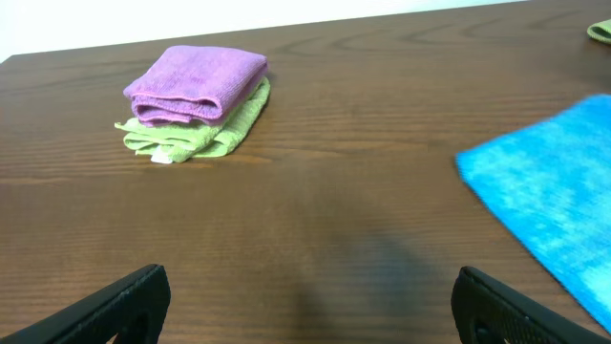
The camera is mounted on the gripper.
1. Alignment to the purple cloth @ column 200, row 79, two components please: lateral and vertical. Measure in cm. Leave out the unit. Use signs: + is right and down.
-10.7, -1.9
2. how far the lime-green cloth @ column 183, row 139 from gripper fingers
Measure in cm. Leave out the unit.
25.6
3. The gripper tips — how far from the blue cloth @ column 537, row 172? Measure in cm. Leave out the unit.
27.4
4. Would the gripper still be short of the purple cloth @ column 200, row 79 after advancing 10 centimeters in the direction it points? (Y/N)
Y
